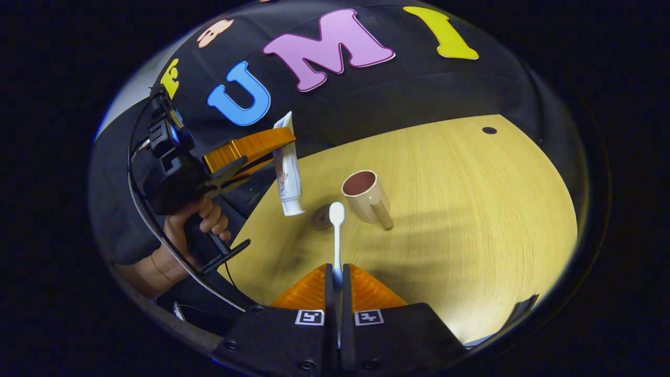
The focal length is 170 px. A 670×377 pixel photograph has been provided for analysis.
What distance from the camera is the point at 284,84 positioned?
483 millimetres

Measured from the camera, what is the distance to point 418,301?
18.8cm

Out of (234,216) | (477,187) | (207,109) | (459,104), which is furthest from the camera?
(234,216)

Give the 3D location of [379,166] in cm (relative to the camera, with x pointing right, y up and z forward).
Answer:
(13.9, 9.7, 50.5)

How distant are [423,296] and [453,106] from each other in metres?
0.645

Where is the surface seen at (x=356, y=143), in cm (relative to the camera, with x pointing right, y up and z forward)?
(9.8, 24.6, 70.1)

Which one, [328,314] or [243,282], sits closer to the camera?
[328,314]

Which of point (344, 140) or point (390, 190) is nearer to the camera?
point (390, 190)

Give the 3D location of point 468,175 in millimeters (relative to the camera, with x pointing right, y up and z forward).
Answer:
(310, 49, 297)

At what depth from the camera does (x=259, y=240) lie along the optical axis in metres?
0.555

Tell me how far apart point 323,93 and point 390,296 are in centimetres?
64.6

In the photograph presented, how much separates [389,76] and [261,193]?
1049 mm

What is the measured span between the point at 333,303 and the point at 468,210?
12.24 inches

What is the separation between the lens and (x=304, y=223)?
0.493 m

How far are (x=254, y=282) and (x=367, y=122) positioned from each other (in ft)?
2.443

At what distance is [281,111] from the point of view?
603 mm

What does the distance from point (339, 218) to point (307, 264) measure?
0.270 m

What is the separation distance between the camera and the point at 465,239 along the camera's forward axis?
0.715ft

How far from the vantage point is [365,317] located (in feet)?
0.200

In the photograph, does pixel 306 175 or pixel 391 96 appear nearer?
pixel 391 96

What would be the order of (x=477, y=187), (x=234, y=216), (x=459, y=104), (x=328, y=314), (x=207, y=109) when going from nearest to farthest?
(x=328, y=314)
(x=477, y=187)
(x=459, y=104)
(x=207, y=109)
(x=234, y=216)

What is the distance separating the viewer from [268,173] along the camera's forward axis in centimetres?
98.4

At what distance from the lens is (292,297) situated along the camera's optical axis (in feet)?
0.281
